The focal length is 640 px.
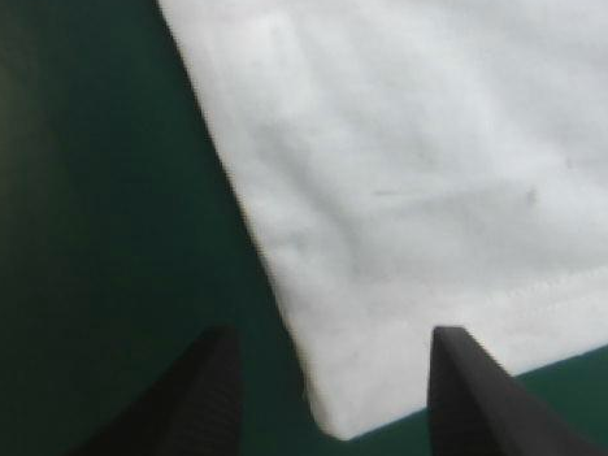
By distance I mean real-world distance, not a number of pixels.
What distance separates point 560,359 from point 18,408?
14.4 cm

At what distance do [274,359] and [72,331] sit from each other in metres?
0.050

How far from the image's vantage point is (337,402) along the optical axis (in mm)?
176

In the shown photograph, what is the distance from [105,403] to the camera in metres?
0.168

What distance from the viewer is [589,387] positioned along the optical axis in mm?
190

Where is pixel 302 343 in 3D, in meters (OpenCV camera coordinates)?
(0.000, 0.030, 0.167)

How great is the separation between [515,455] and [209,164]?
0.093 meters

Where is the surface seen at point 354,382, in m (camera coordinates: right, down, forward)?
(0.014, 0.042, 0.175)

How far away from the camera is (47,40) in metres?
0.129

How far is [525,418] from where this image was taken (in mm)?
84

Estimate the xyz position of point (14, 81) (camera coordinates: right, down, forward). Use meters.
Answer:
(-0.058, -0.030, 0.132)

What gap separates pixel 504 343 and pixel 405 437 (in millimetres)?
39

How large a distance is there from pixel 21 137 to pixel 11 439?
8.2cm

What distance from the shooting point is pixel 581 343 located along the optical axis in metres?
0.181

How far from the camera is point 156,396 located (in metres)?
0.091

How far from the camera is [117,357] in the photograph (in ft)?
0.532

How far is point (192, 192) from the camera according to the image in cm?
14.8

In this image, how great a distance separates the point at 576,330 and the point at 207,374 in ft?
0.401
